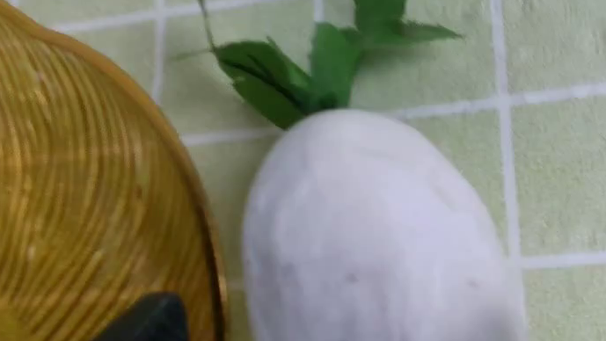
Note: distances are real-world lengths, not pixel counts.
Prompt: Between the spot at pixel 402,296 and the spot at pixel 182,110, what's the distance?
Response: The distance of the spot at pixel 402,296 from the spot at pixel 182,110 is about 4.3 inches.

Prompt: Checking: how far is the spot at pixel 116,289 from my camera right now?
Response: The camera sees the spot at pixel 116,289 at a depth of 8.3 inches.

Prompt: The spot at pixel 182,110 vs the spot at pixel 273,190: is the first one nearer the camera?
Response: No.

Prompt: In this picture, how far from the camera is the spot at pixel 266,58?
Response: Along the camera's viewing axis, the spot at pixel 266,58 is 8.0 inches out.

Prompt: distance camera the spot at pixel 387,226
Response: The camera depth at the spot at pixel 387,226 is 5.4 inches.

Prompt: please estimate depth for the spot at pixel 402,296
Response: From the lens, the spot at pixel 402,296 is about 5.2 inches away.

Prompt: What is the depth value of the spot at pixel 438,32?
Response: In camera coordinates, the spot at pixel 438,32 has a depth of 7.7 inches.

